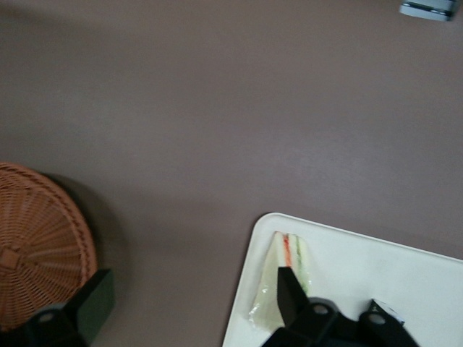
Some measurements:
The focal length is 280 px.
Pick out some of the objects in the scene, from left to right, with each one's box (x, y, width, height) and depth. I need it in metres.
- brown wicker basket: [0, 163, 97, 168]; 0.420 m
- white tray: [223, 213, 240, 134]; 0.430 m
- wrapped sandwich: [250, 231, 60, 101]; 0.429 m

